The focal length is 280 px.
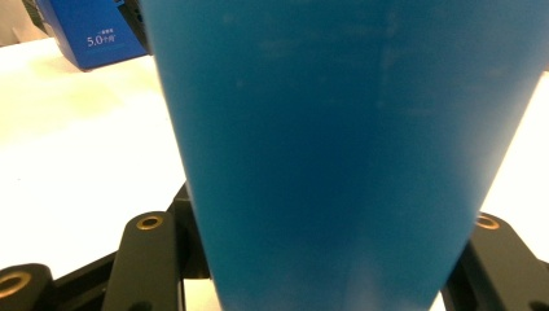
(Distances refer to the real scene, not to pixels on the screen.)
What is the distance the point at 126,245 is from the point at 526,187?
22.2 centimetres

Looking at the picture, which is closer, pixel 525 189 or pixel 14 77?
pixel 525 189

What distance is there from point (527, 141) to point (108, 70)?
44.2 cm

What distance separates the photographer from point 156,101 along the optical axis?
28.1 cm

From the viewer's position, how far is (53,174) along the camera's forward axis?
0.197 meters

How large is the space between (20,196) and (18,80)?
0.248 m

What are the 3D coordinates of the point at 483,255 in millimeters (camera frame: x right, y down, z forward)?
(43, 21, 58)

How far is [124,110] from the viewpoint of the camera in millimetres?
269

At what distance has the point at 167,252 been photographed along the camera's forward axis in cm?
6.3

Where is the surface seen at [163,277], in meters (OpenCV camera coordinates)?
(-0.022, 0.024, 0.055)

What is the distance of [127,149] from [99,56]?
8.53 inches

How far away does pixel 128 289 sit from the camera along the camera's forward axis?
2.03 inches

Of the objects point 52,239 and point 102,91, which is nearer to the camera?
point 52,239

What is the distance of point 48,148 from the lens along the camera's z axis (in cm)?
22.3

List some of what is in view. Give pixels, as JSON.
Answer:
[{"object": "bottle", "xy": [343, 149]}]

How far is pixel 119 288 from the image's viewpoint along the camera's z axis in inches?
2.03

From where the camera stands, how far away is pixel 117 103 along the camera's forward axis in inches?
11.15

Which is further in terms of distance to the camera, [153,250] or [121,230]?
[121,230]
